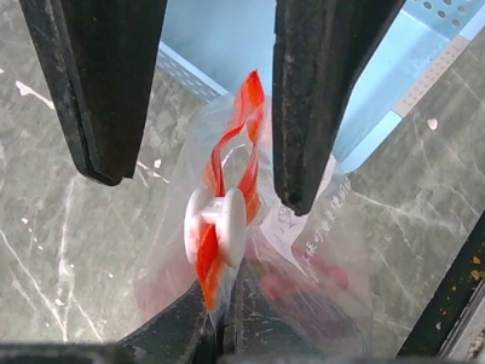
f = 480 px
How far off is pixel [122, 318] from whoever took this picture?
38.1 cm.

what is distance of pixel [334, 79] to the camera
8.4 cm.

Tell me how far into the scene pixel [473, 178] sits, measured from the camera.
38.8 cm.

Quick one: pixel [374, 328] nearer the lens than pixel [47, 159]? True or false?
True.

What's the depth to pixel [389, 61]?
43.1 cm.

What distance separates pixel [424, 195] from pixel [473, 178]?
4.4 cm.

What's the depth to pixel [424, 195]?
38.8 cm.

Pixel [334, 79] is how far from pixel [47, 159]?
40.7 cm.

